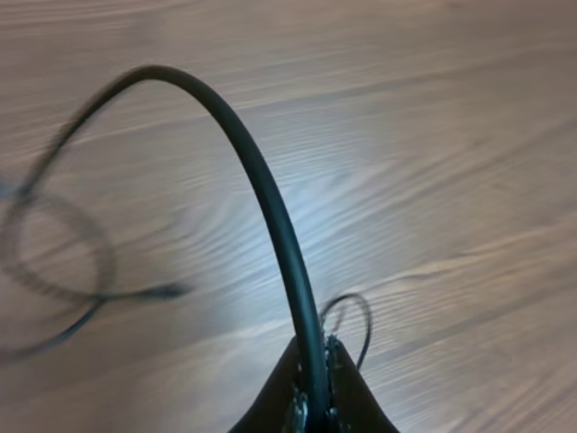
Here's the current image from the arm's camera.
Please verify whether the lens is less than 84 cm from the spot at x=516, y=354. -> yes
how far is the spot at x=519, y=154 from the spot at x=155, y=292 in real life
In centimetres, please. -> 44.5
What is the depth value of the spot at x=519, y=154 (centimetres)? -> 46.3
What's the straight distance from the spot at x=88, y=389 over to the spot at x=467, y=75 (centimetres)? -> 52.3
